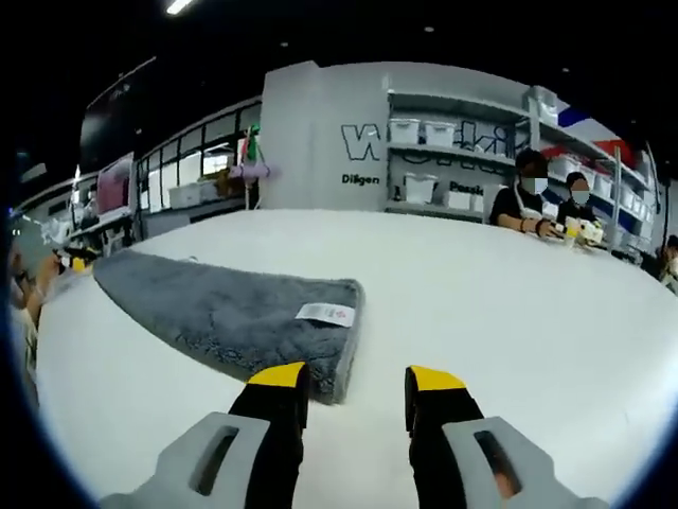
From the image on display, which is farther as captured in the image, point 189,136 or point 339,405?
point 189,136

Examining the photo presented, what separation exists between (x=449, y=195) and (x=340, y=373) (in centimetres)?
208.8

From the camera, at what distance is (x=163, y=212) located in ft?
6.148

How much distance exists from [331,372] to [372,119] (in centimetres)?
273.6

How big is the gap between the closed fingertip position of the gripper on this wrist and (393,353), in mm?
60

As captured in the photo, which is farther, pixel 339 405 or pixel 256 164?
pixel 256 164

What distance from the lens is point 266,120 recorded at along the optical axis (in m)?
2.291

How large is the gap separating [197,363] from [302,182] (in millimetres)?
2691

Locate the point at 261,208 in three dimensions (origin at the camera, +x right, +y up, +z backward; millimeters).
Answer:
(-1161, 731, -2663)

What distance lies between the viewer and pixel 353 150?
7.866 feet

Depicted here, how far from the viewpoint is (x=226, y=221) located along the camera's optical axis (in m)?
0.840

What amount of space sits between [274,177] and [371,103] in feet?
4.888

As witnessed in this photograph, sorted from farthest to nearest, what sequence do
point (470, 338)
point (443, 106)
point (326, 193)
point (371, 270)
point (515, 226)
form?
point (326, 193) > point (443, 106) > point (515, 226) > point (371, 270) > point (470, 338)

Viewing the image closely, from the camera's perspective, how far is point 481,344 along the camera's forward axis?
0.179 m

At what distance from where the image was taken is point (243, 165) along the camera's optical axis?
6.579ft

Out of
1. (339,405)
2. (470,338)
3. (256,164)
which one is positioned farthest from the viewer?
(256,164)

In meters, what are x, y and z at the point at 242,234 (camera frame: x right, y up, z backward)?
(-0.314, 0.087, -0.587)

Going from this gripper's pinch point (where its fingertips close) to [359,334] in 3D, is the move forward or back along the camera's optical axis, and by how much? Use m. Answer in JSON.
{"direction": "forward", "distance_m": 0.076}

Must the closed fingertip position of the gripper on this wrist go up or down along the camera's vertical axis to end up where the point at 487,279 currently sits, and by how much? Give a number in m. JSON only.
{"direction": "up", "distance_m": 0.032}

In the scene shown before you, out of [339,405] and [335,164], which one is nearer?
[339,405]

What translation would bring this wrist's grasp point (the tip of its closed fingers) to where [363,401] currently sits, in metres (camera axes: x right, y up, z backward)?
(-0.003, -0.037, -0.005)

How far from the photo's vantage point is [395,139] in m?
1.752

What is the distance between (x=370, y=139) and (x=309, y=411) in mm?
2690

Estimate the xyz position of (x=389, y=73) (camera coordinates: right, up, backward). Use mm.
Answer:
(456, 2309, -1947)

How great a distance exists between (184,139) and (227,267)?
17.001 feet

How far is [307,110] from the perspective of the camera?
2.239 metres

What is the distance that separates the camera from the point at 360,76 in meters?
2.024
